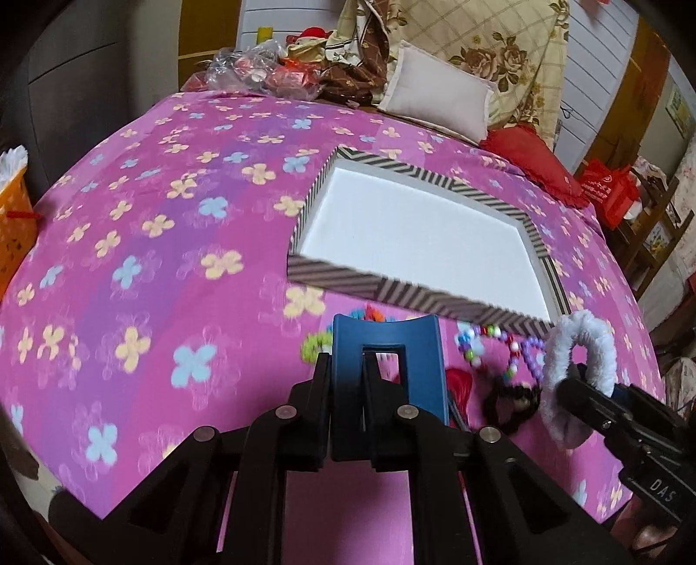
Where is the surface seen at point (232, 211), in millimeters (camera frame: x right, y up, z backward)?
(-134, 93, -278)

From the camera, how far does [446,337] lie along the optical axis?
0.765 feet

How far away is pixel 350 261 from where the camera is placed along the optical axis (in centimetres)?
26.3

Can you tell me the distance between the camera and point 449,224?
1.116 ft

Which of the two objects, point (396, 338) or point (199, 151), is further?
point (199, 151)

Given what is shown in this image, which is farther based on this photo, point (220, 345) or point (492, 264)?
point (492, 264)

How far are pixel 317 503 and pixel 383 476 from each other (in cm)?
5.0

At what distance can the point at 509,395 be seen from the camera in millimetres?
206

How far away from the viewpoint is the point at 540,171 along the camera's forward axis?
1.990ft

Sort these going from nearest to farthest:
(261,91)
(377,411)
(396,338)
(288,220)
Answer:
(377,411), (396,338), (288,220), (261,91)

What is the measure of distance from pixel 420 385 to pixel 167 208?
331 mm

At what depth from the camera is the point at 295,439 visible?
6.9cm

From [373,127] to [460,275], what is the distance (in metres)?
0.439

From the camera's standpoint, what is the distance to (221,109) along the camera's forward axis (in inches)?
18.97

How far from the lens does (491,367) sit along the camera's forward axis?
0.222m

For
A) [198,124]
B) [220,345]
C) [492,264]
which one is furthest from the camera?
[198,124]

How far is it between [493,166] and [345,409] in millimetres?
655

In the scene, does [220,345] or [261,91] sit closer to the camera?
[220,345]

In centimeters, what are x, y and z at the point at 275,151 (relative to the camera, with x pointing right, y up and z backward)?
(-11.9, 22.7, -37.9)

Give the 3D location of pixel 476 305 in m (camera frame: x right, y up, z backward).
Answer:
(0.114, -0.012, -0.219)

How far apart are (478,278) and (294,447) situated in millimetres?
286

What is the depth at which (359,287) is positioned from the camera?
0.225 meters

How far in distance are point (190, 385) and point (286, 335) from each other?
0.284 ft
